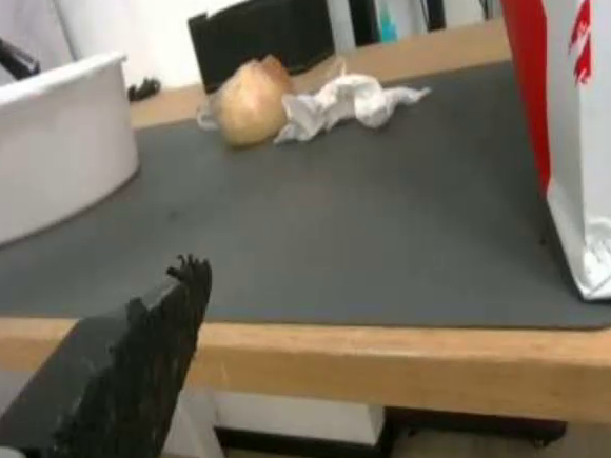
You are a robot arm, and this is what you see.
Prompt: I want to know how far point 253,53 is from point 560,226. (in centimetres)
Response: Around 73.5 cm.

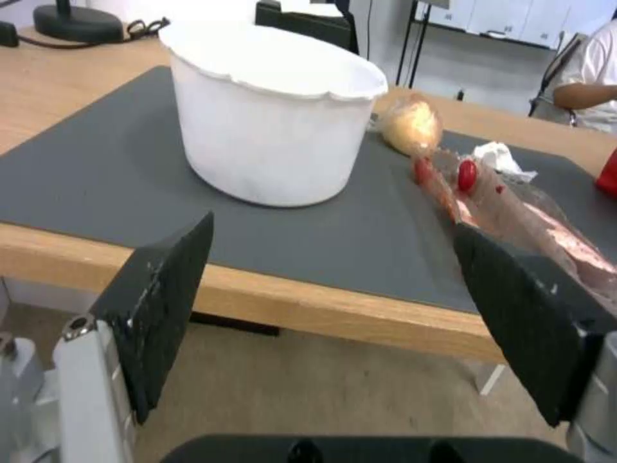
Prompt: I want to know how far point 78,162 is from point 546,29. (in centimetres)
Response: Around 337.3 cm.

